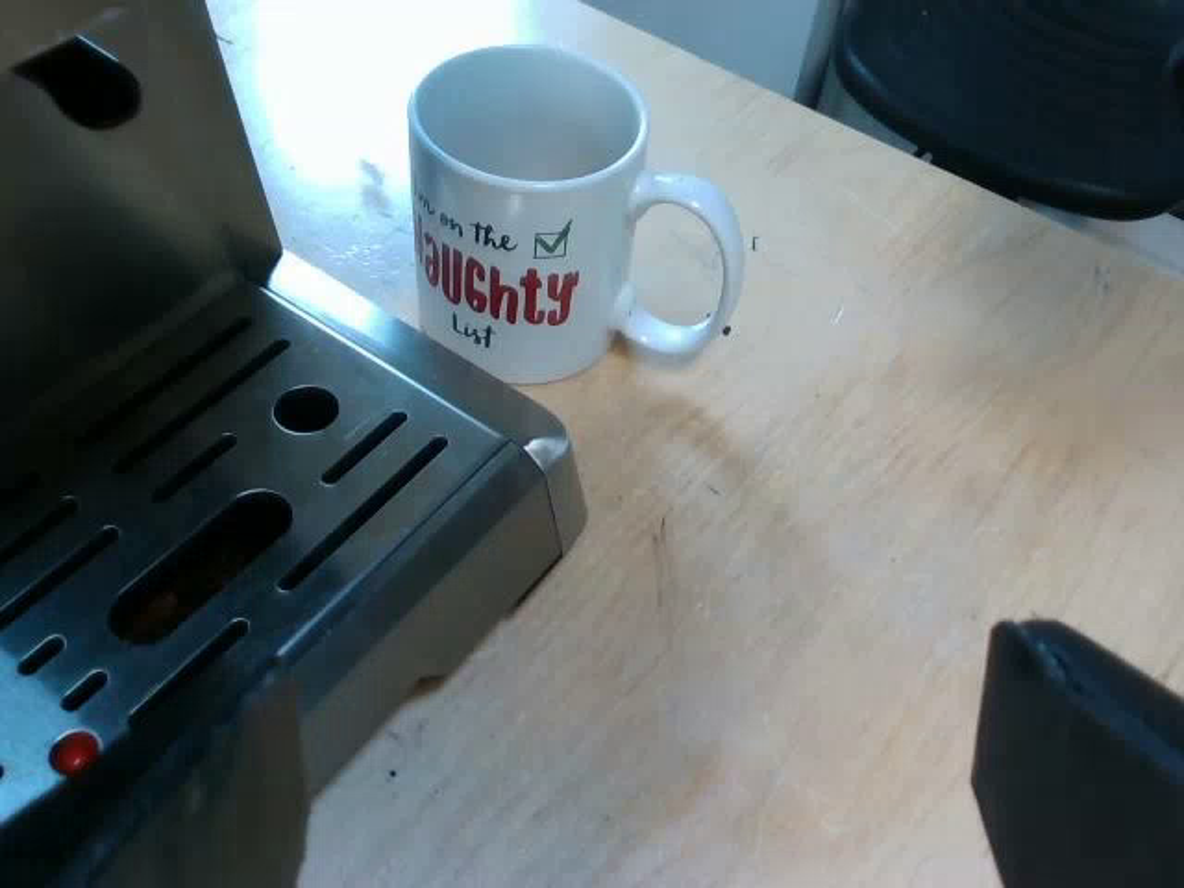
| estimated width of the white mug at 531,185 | 0.11 m |
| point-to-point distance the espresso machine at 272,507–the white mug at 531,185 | 0.13 m |
